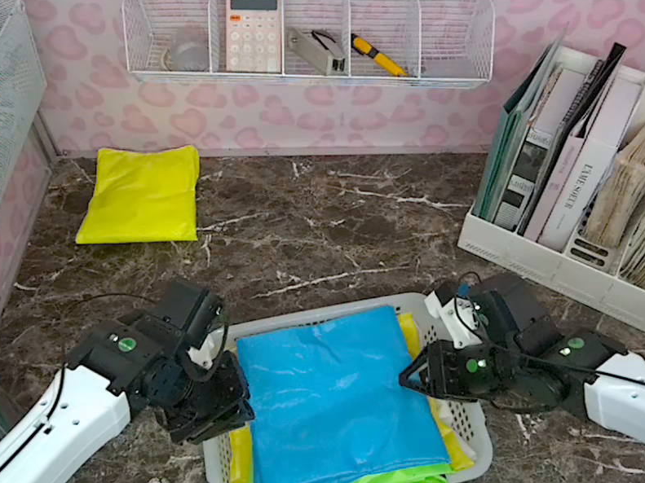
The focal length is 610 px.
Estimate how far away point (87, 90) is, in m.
1.17
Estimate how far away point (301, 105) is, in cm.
119.0
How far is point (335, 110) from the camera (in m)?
1.21
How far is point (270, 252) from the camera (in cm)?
107.8
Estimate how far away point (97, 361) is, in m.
0.54
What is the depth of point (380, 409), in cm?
77.2
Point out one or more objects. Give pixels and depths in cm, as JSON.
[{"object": "green file folder", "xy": [514, 118], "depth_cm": 85.7}, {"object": "yellow black utility knife", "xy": [361, 44], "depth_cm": 101.4}, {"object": "grey stapler", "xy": [326, 55], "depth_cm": 90.8}, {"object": "white desktop file organizer", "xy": [599, 175], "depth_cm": 90.7}, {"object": "pink white calculator", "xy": [253, 16], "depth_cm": 96.6}]
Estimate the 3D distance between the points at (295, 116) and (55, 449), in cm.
84.2
